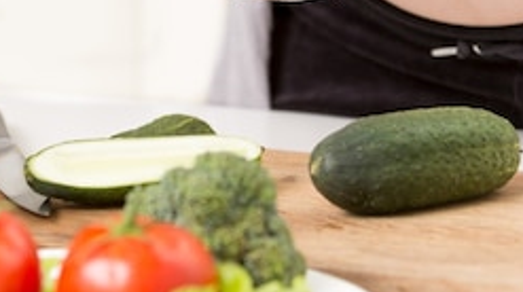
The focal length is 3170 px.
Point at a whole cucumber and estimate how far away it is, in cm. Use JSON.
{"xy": [416, 159], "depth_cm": 162.3}
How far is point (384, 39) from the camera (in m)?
2.201
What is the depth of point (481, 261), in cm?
155.1
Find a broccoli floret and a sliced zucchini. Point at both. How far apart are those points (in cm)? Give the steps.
Broccoli floret: pixel (225, 214), depth ≈ 144.7 cm
Sliced zucchini: pixel (121, 163), depth ≈ 166.6 cm
Difference in the image plane ≈ 5.4 cm
Depth difference = 166.6 - 144.7 = 21.9 cm
Distance = √(difference in the image plane² + depth difference²) = √(5.4² + 21.9²) = 22.6 cm
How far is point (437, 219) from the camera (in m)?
1.628
